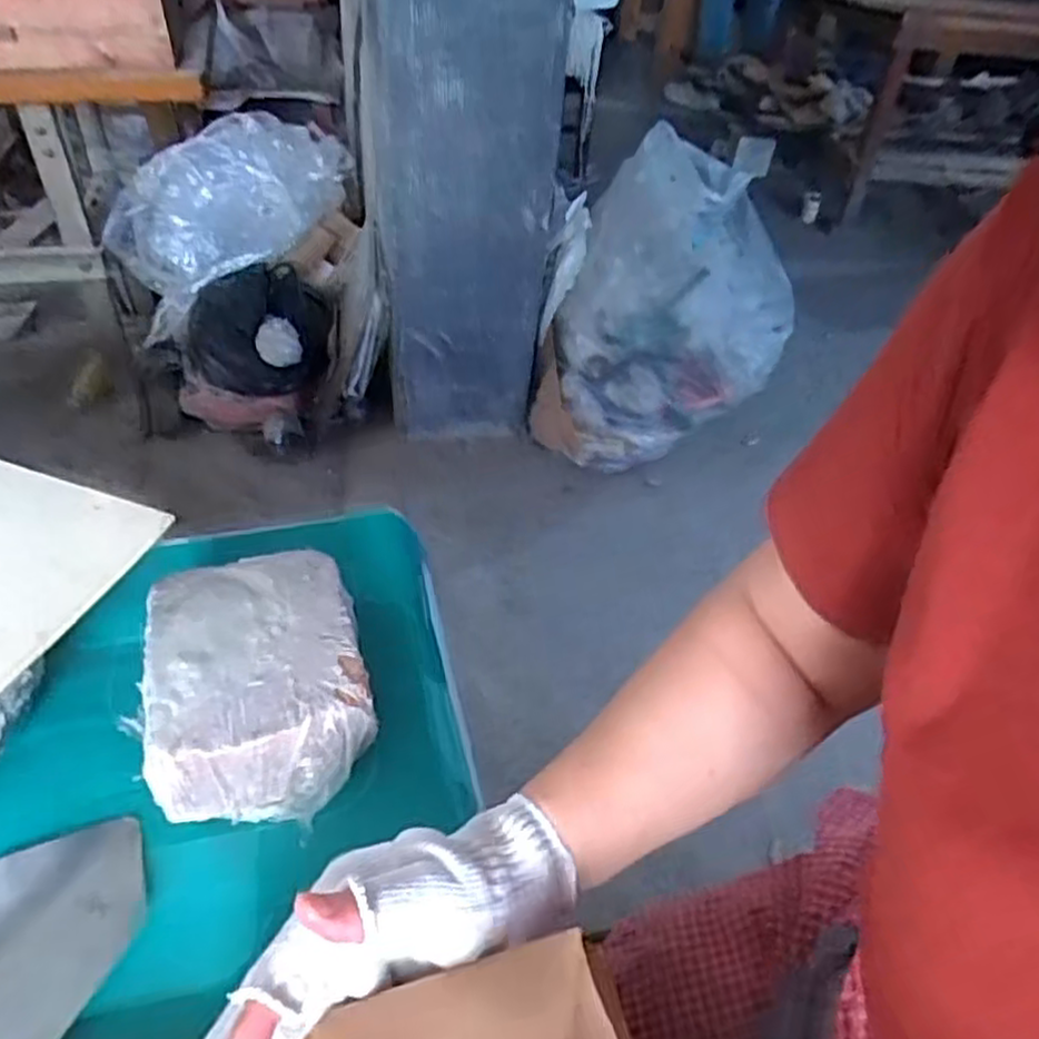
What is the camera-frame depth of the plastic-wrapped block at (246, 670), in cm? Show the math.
Opposite edges: (260, 555), (260, 822)
Real size parallel to the image plane ≈ 15.7 cm
Size in the image = 822 - 555 = 267 px
Focal length ≈ 810 px
Distance = focal length * real size / size in the image = 810 * 15.7 / 267 = 47.6 cm
